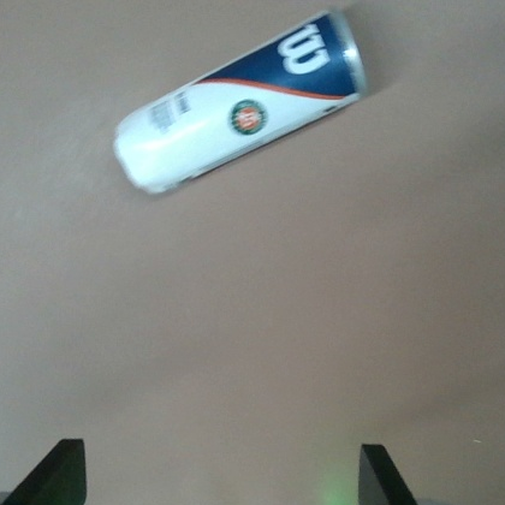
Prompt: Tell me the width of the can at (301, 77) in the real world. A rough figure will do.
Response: 7 cm

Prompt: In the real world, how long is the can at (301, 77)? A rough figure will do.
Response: 21 cm

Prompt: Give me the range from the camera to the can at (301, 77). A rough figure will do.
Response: 36 cm

